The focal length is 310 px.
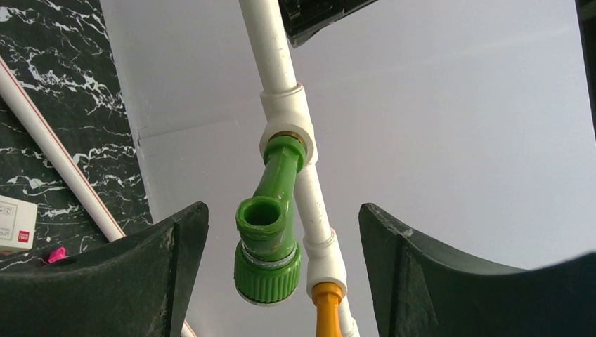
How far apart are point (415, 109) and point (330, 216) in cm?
29.3

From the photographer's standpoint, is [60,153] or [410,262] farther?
[60,153]

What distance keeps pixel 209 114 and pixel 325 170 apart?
11.12 inches

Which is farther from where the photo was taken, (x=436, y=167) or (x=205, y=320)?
(x=205, y=320)

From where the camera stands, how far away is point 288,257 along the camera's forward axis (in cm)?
16.0

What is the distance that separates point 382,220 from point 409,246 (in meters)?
0.03

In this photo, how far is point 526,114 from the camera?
0.63 m

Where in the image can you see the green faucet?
(269, 239)

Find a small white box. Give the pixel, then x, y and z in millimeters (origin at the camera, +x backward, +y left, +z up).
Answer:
(14,224), at (-337, 318, -59)

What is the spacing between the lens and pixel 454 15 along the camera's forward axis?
24.41 inches

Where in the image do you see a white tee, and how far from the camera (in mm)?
[287, 119], 208 mm

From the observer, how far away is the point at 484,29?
2.028 feet

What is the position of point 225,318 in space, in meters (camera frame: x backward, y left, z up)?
(-0.710, 0.172, -0.344)

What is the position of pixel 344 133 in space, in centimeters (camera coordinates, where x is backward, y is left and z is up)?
(-65.7, -9.9, 8.2)

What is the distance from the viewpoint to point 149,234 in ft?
0.32

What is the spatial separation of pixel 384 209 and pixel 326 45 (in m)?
0.37

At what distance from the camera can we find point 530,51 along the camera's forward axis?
615 millimetres

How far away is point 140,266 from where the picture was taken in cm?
8.2

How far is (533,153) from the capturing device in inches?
24.92
